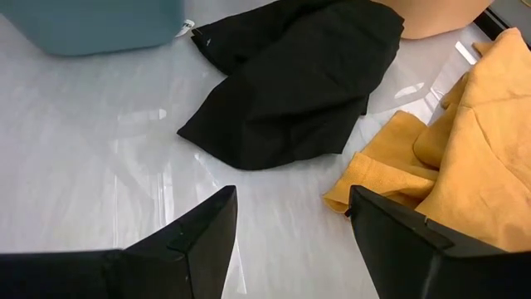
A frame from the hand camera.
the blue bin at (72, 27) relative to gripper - Left by 189 millimeters, up by 74 millimeters, forward by 165 millimeters.
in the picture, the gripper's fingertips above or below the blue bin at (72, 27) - Below.
